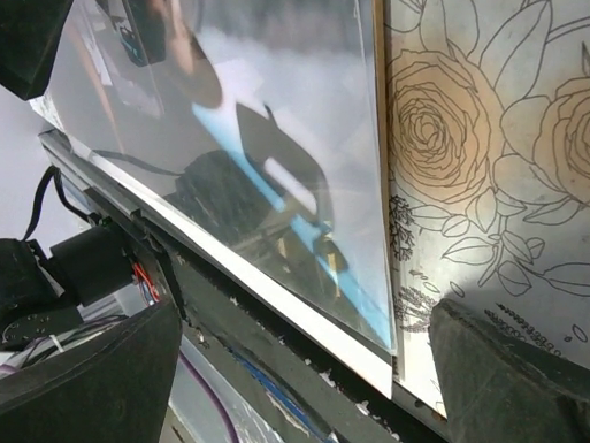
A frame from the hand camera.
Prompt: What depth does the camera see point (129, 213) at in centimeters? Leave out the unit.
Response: 43.2

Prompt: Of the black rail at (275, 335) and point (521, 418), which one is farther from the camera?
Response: black rail at (275, 335)

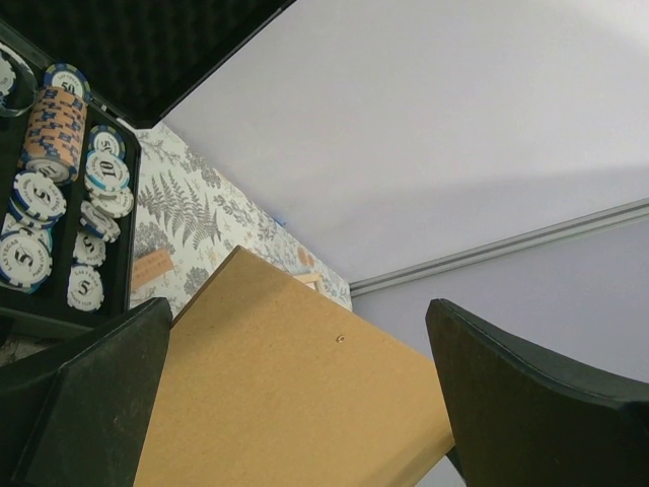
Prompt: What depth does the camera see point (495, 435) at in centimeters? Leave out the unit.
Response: 9.9

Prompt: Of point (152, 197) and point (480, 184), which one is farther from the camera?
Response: point (480, 184)

